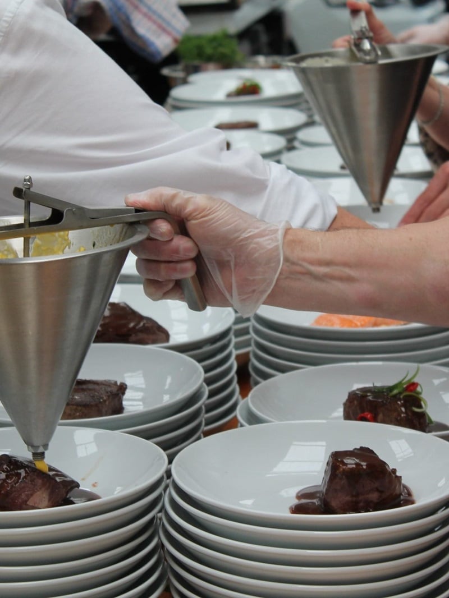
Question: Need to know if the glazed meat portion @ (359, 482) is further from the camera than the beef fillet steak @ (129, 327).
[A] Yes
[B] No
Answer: B

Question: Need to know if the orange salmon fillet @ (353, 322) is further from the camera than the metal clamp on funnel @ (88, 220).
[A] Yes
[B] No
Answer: A

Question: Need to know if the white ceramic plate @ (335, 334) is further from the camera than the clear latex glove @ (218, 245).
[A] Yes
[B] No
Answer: A

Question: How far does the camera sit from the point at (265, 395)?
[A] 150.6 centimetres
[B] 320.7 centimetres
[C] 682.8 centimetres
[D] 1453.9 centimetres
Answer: A

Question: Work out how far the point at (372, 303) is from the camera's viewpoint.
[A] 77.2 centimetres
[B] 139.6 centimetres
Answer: B

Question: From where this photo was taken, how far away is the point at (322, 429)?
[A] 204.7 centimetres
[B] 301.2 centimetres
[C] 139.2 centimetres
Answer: C

